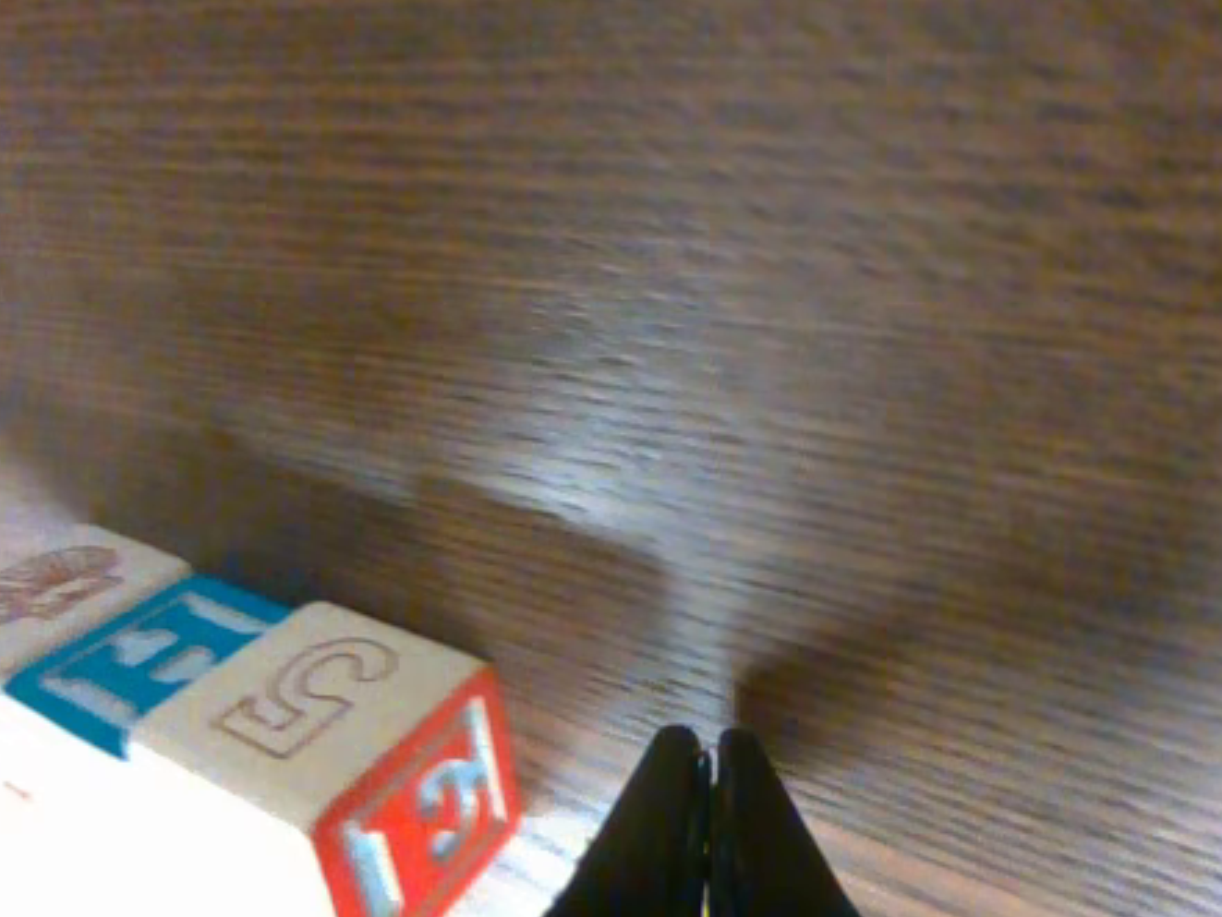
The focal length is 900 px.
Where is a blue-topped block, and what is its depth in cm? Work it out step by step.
Pixel: (109, 677)
Edge pixels: (58, 725), (224, 582)
Size in the image = sqrt((224 - 58)^2 + (725 - 582)^2) = 219 px
Physical size: about 2.9 cm
Distance = focal length * physical size / size in the image = 900 * 2.9 / 219 = 11.9 cm
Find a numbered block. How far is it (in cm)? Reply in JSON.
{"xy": [336, 752], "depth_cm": 9.9}
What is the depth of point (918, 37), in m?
0.061
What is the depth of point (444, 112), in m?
0.083
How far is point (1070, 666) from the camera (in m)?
0.075
